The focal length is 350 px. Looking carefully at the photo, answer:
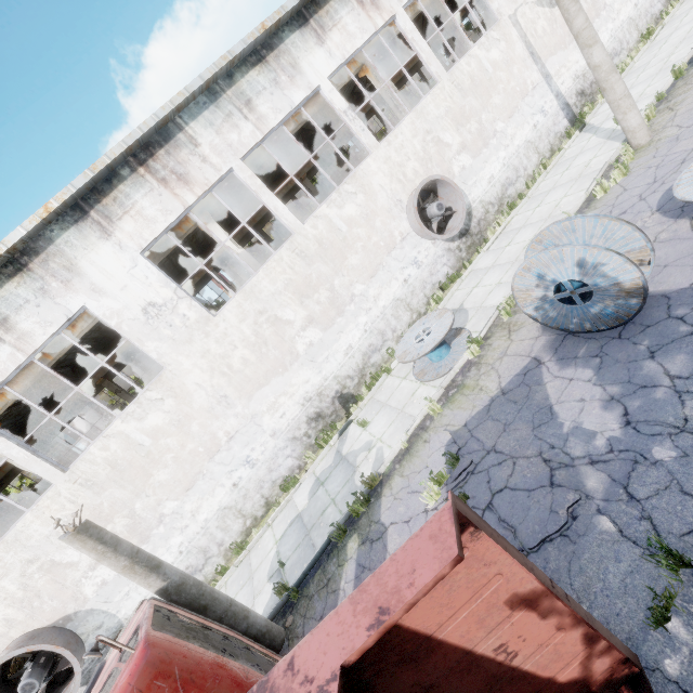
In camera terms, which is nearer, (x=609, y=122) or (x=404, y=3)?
(x=404, y=3)

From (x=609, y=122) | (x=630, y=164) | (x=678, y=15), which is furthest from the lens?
(x=678, y=15)

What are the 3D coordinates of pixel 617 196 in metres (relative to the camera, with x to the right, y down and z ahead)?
(7.27, -4.02, 9.28)

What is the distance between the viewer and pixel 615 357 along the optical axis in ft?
19.7

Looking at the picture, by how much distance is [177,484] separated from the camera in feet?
33.9

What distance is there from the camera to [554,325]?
7.09 metres

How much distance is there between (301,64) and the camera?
36.1 feet

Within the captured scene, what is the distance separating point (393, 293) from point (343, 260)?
7.19ft

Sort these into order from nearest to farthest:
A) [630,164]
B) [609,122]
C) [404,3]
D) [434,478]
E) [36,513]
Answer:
1. [434,478]
2. [36,513]
3. [630,164]
4. [404,3]
5. [609,122]

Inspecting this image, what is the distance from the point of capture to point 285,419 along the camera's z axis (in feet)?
37.3

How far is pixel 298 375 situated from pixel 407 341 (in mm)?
3741

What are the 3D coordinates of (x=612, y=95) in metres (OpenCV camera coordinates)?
(7.46, -7.04, 9.73)

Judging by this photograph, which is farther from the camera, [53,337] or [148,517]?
[148,517]

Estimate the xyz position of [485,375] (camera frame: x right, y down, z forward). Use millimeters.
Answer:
(3285, 677, 8180)

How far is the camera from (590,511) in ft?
15.3

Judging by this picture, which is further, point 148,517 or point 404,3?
point 404,3

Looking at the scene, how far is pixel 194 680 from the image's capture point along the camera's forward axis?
13.6 ft

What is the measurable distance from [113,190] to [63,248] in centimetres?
203

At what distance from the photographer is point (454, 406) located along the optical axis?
822 cm

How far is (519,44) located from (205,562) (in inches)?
873

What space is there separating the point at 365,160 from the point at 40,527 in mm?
14483

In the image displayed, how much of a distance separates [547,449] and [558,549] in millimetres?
1570

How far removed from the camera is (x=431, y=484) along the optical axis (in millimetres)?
6648
